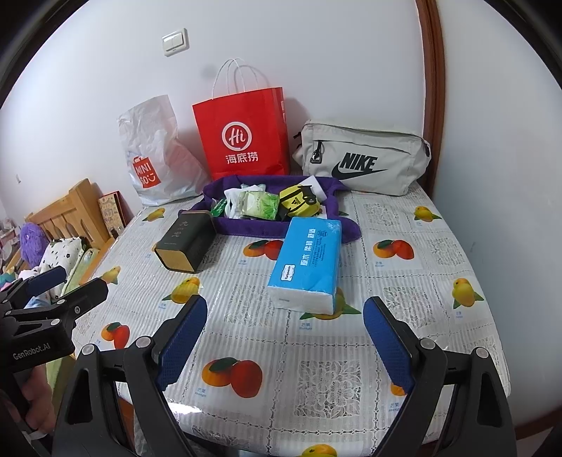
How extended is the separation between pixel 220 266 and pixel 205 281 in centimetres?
4.3

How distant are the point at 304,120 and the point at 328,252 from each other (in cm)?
48.3

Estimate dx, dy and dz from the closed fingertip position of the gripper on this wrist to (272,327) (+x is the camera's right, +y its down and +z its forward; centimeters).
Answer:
(-2.0, 8.9, 15.8)

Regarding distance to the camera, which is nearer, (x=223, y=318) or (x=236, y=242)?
(x=223, y=318)

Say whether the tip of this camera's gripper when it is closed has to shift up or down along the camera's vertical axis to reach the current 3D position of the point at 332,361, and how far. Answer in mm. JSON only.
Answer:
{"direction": "down", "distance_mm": 119}

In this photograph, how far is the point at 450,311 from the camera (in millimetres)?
253

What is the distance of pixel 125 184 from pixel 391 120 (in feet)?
3.54

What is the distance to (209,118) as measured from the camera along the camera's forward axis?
493 millimetres

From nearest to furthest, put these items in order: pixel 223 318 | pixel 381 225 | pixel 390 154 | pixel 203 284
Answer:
pixel 223 318 < pixel 203 284 < pixel 381 225 < pixel 390 154

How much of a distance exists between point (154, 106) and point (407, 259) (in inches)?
26.95

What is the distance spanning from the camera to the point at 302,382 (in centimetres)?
22.2

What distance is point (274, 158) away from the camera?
1.814 ft

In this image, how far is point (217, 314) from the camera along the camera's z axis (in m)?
0.31

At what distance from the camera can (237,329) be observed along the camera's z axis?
28.8 centimetres

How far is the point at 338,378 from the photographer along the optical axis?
0.720ft

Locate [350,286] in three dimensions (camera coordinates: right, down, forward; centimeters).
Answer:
(10.3, 7.5, 32.8)

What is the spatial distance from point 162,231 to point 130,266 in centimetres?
13.0

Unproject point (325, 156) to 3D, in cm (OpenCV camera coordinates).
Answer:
(10.3, -21.2, 52.3)

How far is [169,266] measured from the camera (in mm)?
387

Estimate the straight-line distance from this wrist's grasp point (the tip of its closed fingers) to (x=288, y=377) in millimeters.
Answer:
169

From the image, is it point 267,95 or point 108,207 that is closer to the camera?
point 267,95

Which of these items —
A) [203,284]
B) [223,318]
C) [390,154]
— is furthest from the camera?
[390,154]

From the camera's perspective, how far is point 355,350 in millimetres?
246

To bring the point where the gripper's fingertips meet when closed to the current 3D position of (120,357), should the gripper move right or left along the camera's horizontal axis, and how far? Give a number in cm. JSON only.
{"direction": "left", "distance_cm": 6.8}

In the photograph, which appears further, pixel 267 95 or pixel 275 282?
pixel 267 95

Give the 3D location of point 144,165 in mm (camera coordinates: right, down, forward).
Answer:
(-396, -206, 486)

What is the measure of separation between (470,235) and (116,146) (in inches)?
51.33
